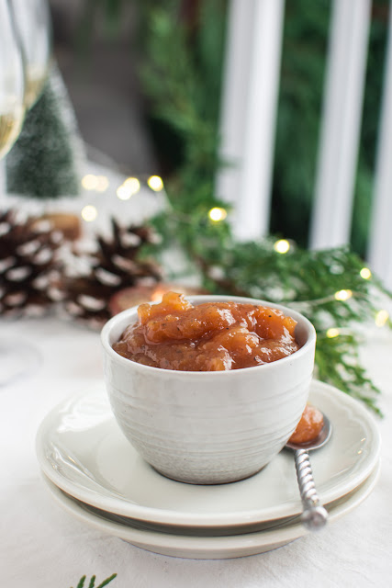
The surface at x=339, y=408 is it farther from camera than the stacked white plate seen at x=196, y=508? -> Yep.
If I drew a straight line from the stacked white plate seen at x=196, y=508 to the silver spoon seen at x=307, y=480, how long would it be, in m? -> Best guess: 0.048m.
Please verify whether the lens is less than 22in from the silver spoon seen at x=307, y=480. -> Yep.
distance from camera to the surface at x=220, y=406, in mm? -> The surface at x=220, y=406 sits about 357mm away.
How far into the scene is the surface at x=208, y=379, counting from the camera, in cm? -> 35.3cm from the camera.
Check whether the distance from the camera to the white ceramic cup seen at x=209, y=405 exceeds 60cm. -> Nope.
